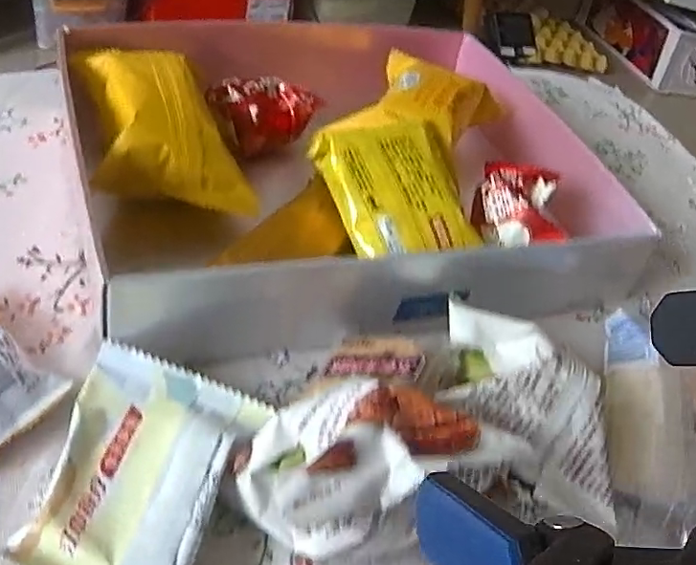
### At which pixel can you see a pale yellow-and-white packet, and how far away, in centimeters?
column 129, row 493, 20.3 centimetres

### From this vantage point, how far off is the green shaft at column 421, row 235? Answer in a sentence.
This photo doesn't show any green shaft.

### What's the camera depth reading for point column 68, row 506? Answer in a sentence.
Point column 68, row 506 appears at a camera distance of 19.6 centimetres.

